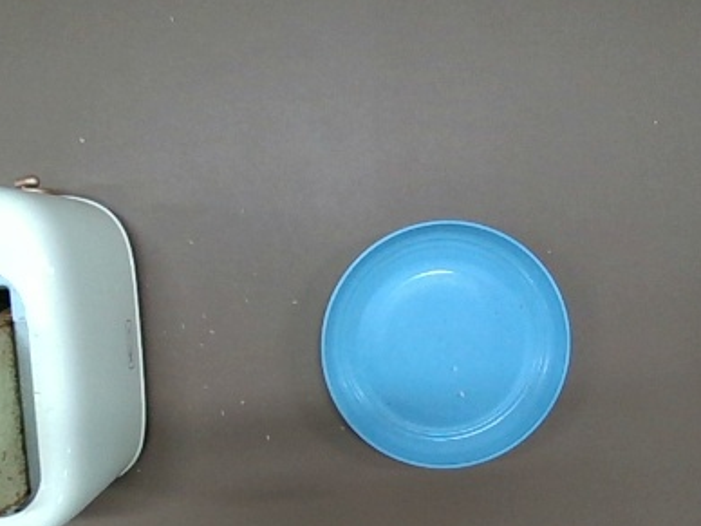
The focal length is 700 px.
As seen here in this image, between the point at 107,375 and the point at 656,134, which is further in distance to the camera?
the point at 656,134

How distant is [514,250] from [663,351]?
16.0cm

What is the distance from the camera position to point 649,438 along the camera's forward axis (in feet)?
1.916

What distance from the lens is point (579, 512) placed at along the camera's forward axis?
1.912 feet

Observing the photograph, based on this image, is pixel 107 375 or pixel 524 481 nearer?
pixel 107 375

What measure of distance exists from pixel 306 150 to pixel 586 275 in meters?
0.251

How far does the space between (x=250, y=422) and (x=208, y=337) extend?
0.259 feet

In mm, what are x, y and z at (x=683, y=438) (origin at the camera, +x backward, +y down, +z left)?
(-585, 149, -282)

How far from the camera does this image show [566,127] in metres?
0.581

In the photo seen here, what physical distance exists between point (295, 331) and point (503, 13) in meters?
0.305

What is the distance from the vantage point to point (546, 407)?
22.00 inches

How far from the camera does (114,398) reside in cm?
48.8

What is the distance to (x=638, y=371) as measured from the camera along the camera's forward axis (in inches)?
22.98

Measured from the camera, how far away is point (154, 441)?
0.573 metres

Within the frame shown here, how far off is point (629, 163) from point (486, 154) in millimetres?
117

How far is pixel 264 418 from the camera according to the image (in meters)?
0.575

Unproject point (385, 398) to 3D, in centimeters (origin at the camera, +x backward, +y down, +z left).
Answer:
(-57.0, 11.2, -2.9)

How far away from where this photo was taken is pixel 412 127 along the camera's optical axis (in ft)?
1.893

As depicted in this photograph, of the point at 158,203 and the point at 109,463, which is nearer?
the point at 109,463

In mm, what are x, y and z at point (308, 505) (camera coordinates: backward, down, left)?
(-577, 205, 36)

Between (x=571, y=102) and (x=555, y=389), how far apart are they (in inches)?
9.14
